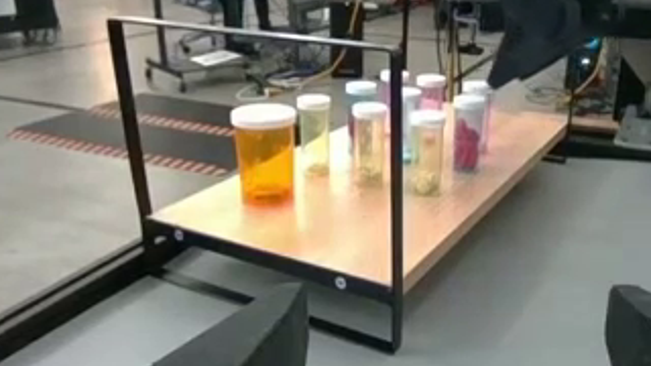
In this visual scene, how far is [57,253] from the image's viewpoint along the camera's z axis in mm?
2068

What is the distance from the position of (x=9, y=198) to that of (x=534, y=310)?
2368 mm

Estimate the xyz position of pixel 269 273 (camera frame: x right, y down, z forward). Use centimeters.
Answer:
(-3.9, 6.6, 49.0)

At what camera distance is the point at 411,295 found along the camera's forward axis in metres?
0.457

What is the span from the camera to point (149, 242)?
1.616 ft

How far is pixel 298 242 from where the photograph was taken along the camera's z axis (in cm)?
43.3

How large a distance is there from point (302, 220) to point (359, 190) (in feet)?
0.205

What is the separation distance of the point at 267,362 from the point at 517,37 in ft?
1.504

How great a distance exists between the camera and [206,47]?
3.659 meters

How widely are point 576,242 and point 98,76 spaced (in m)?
3.795

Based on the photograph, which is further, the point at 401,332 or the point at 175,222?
the point at 175,222

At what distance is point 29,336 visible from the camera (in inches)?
16.76

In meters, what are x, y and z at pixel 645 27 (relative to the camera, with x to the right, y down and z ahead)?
(0.465, -0.226, 0.912)

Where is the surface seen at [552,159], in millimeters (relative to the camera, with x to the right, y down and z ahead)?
(244, -25, 685)

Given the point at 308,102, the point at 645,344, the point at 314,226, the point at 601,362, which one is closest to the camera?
the point at 645,344

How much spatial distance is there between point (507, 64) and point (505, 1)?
6.2 cm

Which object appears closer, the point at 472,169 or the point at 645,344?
the point at 645,344

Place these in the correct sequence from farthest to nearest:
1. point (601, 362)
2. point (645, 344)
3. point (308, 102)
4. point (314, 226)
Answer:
1. point (308, 102)
2. point (314, 226)
3. point (601, 362)
4. point (645, 344)

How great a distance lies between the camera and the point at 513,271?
0.480 m

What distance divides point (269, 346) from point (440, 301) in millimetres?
379

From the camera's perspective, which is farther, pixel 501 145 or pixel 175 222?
pixel 501 145

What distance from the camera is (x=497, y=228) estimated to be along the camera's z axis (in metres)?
0.545

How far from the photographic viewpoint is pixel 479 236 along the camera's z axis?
53.4 centimetres
